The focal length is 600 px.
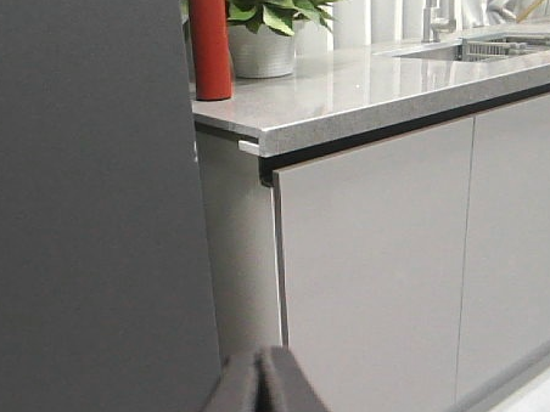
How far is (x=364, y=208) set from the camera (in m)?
0.986

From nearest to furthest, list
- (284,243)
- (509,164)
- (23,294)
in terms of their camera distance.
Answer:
1. (23,294)
2. (284,243)
3. (509,164)

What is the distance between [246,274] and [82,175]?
15.84 inches

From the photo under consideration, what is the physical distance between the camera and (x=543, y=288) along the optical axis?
1.491 meters

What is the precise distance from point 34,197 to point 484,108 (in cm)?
86.9

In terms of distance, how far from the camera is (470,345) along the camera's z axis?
1333mm

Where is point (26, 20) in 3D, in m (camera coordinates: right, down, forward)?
(-0.221, -0.165, 0.532)

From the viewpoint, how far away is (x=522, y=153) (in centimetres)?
125.3

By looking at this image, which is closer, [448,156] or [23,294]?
[23,294]

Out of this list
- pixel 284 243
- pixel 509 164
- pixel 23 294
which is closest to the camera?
pixel 23 294

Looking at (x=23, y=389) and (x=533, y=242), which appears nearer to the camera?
(x=23, y=389)

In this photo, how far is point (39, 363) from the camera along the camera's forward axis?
613 millimetres

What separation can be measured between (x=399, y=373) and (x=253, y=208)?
499mm

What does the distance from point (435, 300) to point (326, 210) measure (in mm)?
380

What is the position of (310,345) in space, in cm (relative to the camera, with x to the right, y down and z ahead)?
(5.9, 22.9, 97.7)

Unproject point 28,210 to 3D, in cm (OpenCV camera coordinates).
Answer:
(-23.7, 0.5, 56.9)

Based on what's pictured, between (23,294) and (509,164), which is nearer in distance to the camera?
(23,294)

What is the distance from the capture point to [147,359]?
2.297ft

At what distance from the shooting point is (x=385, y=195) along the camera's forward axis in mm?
1009

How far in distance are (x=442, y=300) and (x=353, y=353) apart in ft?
0.838

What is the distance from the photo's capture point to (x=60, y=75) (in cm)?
56.2

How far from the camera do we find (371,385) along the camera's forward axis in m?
1.113

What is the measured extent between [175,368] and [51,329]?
174 mm
